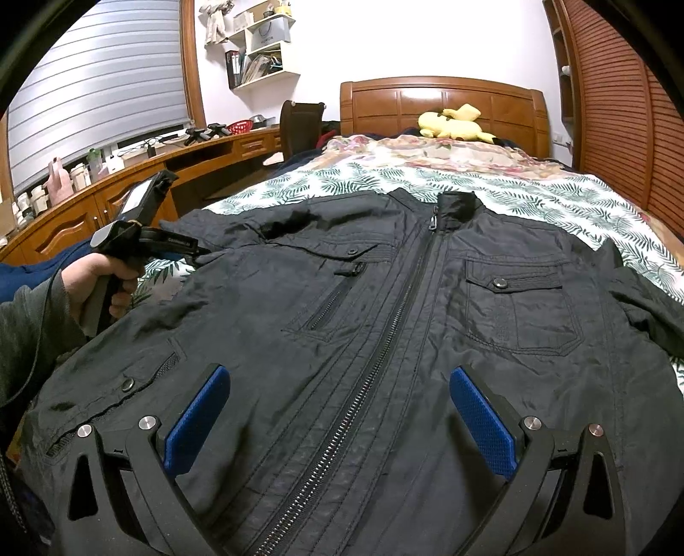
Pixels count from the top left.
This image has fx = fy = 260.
**Give me the range from the camera to the zipper at pixel 376,364.**
6.7 inches

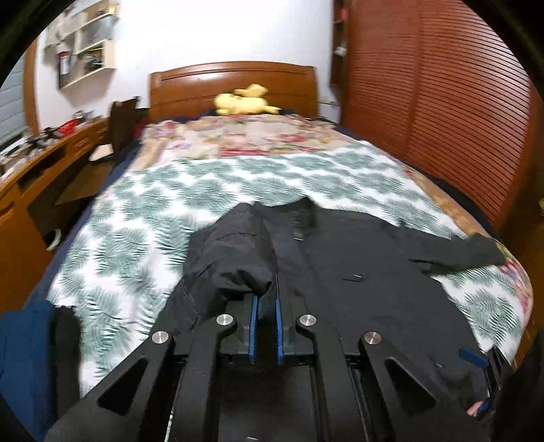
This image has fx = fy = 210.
**Give me the range from the camera to point 148,310.**
10.8 inches

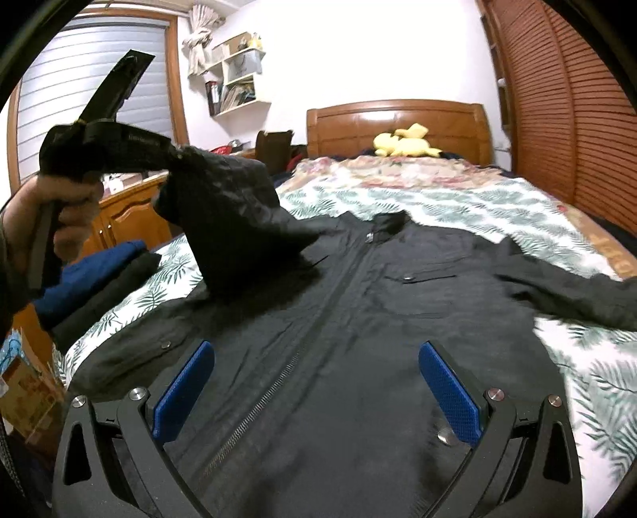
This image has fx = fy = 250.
**Give me the range from the camera to the wooden headboard at pixel 398,120.**
54.5 inches

